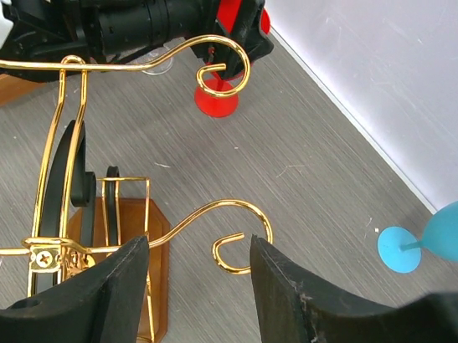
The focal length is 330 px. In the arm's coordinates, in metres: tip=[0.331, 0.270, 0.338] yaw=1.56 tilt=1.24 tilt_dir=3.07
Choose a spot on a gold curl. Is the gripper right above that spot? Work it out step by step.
Gold curl: pixel (7, 64)
Spot straight below the gripper: (161, 300)
Error right in the picture ≈ -0.138 m
Error up in the picture ≈ 0.155 m
Picture right, in the arm's axes = (cos(yaw), sin(yaw)) = (cos(1.56), sin(1.56)) = (0.011, 1.000)
Picture up, in the arm's axes = (-sin(yaw), cos(yaw)) = (-1.000, 0.011)
Move = error right × picture right + error up × picture up = -0.138 × (0.011, 1.000) + 0.155 × (-1.000, 0.011) = (-0.157, -0.136) m
Goal = tip + move = (0.331, 0.270) + (-0.157, -0.136) = (0.174, 0.134) m
Distance to move = √((-0.157)² + (-0.136)²) = 0.208 m
Lined up (within 0.02 m)? 0.208 ≥ 0.02, so no
